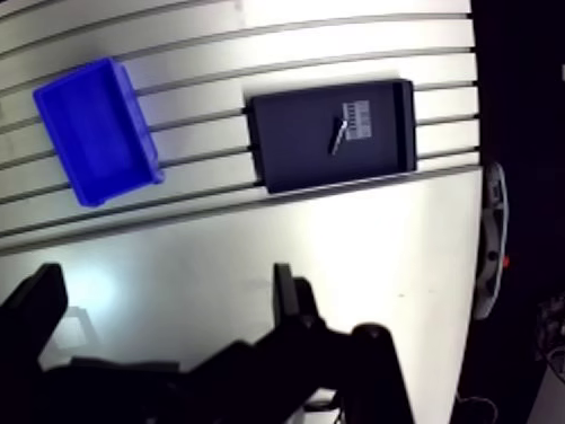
**Question:** How far is the point at (376, 243) away from the point at (325, 183) in mm? Answer in JSON.
**Answer:** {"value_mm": 124}

**Question:** How far is the point at (486, 208) away from the point at (485, 106) in mm? Answer in JSON.
**Answer:** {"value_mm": 1140}

**Question:** How far is the point at (134, 94) away from the point at (336, 27) in mm? Answer in JSON.
**Answer:** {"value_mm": 271}

**Question:** Which is nearer to the camera, would you say: the point at (134, 94) or the point at (486, 208)? Answer in JSON.
**Answer:** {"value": "point at (134, 94)"}

**Question:** Which is the far one, the point at (325, 183) or the point at (509, 191)? Answer in JSON.
**Answer:** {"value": "point at (509, 191)"}

**Question:** Tell me the distance from the viewpoint to the point at (485, 106). In mm, please. Answer in JSON.
**Answer:** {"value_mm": 1580}

**Question:** Give me the depth of the point at (376, 243). In mm, please. Answer in JSON.
**Answer:** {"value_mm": 628}

